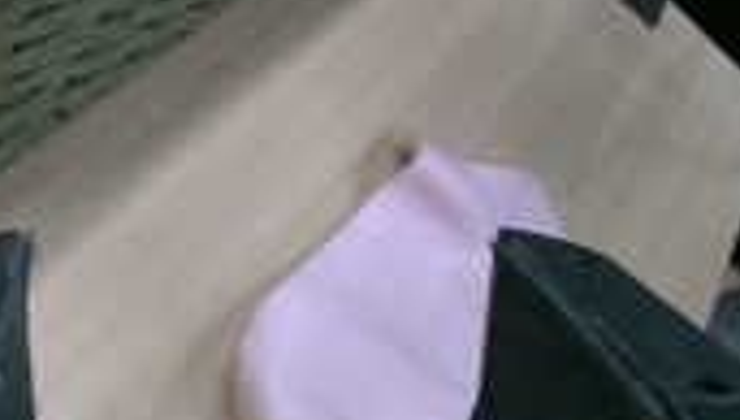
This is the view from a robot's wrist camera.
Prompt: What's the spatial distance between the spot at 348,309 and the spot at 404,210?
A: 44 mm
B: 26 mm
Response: A

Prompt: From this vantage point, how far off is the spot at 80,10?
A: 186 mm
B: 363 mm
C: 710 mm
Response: A

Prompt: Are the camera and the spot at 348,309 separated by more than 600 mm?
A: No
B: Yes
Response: A

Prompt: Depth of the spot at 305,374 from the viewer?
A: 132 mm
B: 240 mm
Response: B

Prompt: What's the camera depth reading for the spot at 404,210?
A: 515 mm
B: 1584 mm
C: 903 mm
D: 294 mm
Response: D

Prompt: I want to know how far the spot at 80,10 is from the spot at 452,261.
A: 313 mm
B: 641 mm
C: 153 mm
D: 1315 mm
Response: C

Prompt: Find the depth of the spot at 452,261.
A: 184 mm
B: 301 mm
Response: B

